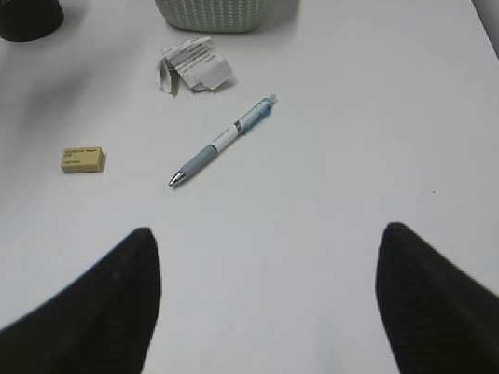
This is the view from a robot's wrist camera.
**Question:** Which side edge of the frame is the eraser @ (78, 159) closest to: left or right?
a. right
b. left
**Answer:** b. left

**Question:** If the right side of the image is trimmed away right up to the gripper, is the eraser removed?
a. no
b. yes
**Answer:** a. no

